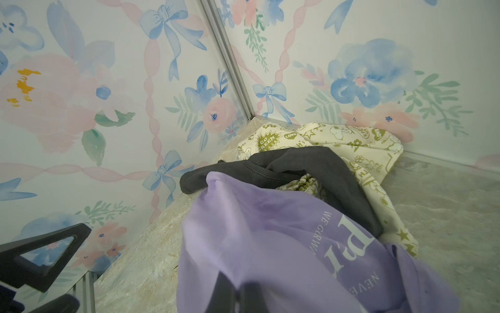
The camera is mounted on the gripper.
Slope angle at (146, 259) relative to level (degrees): 0
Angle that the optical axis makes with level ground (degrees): 42
